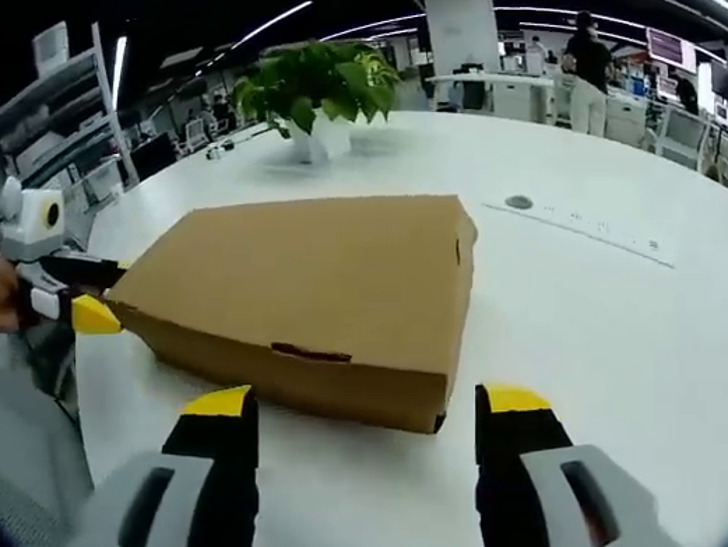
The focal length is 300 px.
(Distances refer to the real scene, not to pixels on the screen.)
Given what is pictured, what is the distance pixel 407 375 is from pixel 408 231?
0.319 feet

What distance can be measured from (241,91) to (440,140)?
1.563 ft

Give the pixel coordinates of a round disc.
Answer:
(519, 202)

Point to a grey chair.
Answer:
(7, 469)

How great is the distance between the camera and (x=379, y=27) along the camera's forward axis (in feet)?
14.095

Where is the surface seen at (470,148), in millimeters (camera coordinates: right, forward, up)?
(228, 562, 264)

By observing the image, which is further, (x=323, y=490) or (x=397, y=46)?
(x=397, y=46)

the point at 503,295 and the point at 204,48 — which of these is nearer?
the point at 503,295

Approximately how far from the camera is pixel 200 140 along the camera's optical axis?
14.505 feet

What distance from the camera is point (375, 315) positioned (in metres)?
0.135

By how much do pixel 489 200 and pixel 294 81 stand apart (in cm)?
42.3

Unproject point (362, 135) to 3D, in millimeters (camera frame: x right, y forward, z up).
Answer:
(-4, 777, 395)

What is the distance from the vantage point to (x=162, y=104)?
13.776 feet

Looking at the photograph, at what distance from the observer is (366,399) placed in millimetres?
144

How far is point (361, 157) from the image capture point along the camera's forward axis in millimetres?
611

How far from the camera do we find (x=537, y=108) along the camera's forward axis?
2.232 m

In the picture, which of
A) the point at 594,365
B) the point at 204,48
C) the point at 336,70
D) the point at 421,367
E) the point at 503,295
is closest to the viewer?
the point at 421,367

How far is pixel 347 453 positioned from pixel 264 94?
61.6cm

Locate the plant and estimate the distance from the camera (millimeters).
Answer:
(315, 91), 497 millimeters

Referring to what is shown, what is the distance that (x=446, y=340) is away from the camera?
0.118 meters
